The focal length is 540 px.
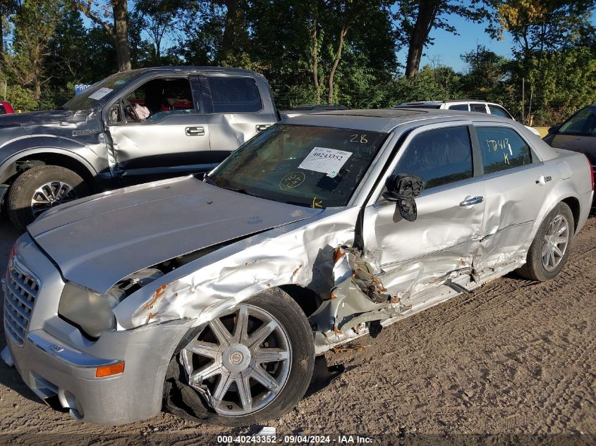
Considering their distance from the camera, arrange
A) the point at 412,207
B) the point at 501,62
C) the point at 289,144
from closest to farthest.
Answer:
1. the point at 412,207
2. the point at 289,144
3. the point at 501,62

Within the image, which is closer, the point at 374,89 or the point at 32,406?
the point at 32,406

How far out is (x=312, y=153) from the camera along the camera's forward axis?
411cm

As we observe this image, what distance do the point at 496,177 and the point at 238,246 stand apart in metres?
2.60

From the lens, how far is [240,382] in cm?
303

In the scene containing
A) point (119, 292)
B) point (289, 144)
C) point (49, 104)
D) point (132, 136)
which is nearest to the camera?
point (119, 292)

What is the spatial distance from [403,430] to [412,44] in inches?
946

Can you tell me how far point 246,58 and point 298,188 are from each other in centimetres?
1768

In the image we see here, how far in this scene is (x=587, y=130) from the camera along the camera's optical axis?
922 centimetres

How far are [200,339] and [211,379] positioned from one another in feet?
0.81

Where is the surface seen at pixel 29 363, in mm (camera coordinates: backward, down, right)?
(-2838, 742, -1410)

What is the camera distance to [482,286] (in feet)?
17.8

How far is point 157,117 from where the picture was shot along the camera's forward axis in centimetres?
693

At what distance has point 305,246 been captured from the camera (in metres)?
3.24

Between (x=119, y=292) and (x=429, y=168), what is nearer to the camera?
(x=119, y=292)

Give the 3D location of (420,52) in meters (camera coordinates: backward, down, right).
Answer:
(-24.75, -7.83, 5.60)

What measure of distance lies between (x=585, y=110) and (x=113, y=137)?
809 centimetres

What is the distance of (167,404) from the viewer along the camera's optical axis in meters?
2.96

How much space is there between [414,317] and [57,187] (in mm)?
4301

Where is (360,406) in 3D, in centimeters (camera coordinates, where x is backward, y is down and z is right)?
(-330, 113, 38)

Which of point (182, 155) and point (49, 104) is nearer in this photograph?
point (182, 155)

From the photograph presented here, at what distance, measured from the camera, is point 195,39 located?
96.4ft

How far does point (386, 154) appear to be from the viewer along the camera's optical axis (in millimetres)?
3855
